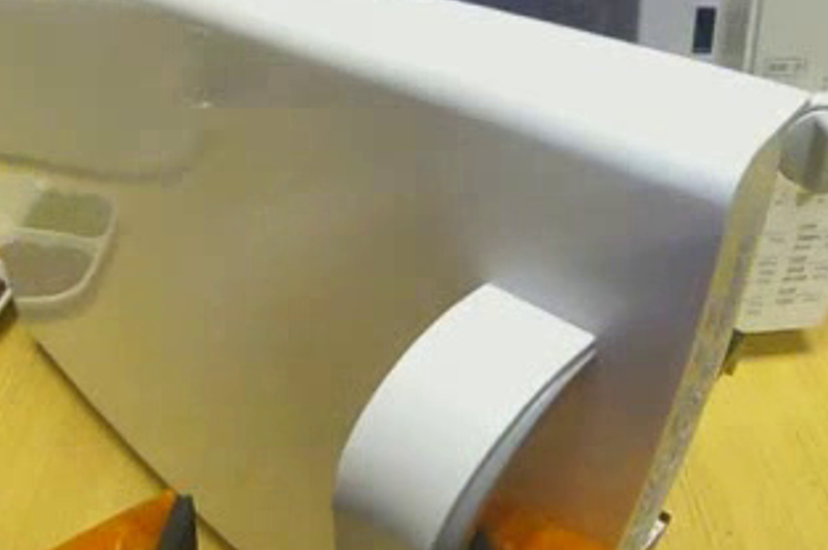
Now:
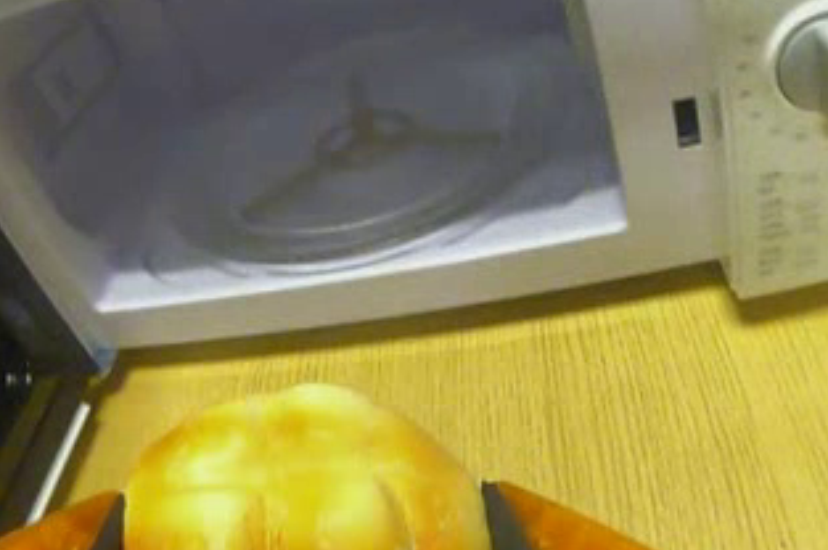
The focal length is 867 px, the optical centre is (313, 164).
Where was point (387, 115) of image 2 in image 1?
hidden
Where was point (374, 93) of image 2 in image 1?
hidden
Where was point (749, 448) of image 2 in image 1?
[691, 456]
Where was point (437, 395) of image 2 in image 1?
hidden
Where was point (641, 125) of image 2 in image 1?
hidden
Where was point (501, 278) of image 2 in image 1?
hidden
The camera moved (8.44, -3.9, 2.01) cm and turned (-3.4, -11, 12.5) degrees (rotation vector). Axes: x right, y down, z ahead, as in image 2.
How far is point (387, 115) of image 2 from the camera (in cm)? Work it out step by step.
In image 1: hidden, so can't triangulate
Depth ~ 48.4 cm
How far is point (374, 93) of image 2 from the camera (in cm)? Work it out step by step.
In image 1: hidden, so can't triangulate
Depth ~ 50.8 cm
